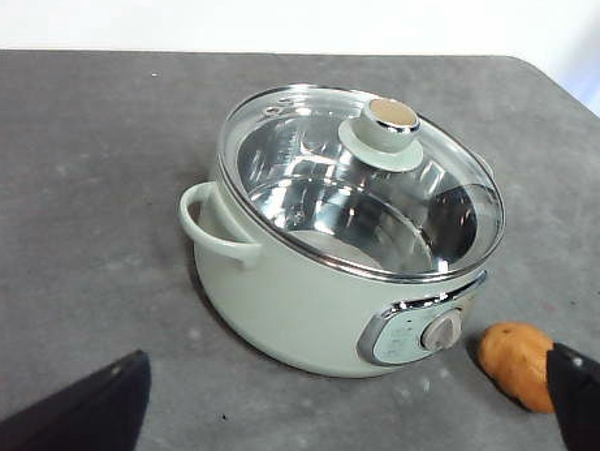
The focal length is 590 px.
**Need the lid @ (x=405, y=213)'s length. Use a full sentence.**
In real life, the lid @ (x=405, y=213) is about 9.2 inches long.

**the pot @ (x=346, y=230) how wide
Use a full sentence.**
Width-wise, the pot @ (x=346, y=230) comes in at 8.5 inches.

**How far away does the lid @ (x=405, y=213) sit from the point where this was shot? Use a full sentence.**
In this image, the depth of the lid @ (x=405, y=213) is roughly 22.3 inches.

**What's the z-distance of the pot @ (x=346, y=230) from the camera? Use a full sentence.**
The pot @ (x=346, y=230) is at a depth of 23.0 inches.

